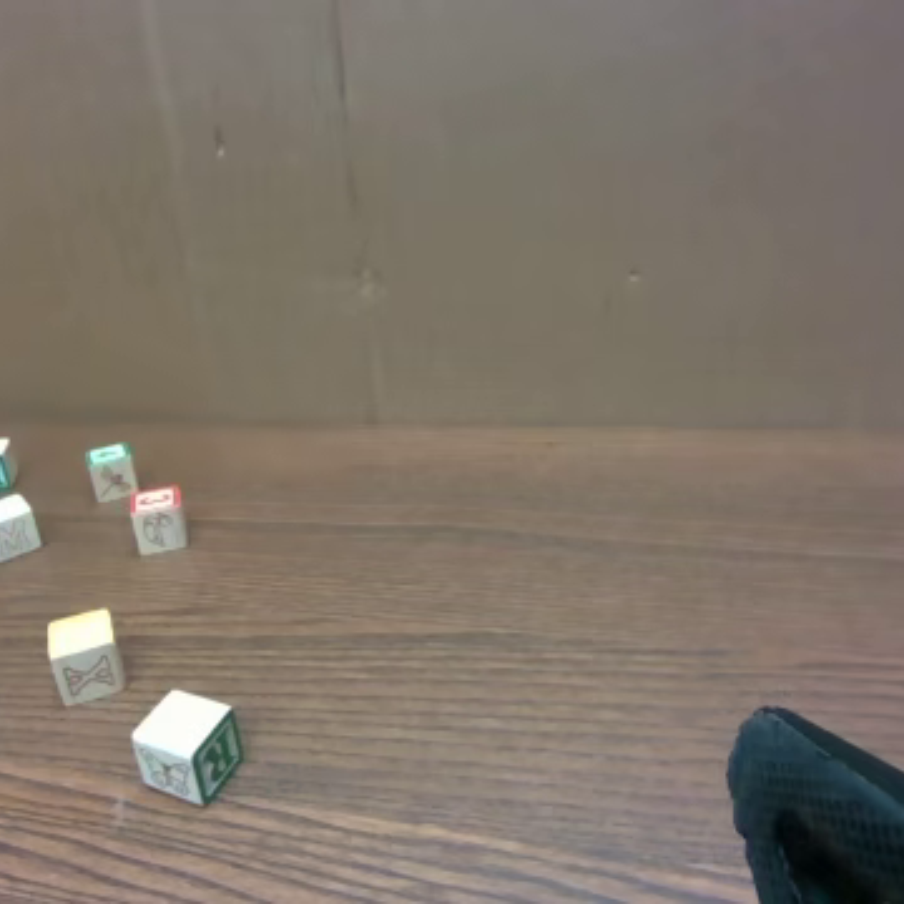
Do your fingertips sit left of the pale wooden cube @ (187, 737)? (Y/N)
N.
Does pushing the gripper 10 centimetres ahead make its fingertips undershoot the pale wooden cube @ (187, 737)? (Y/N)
Y.
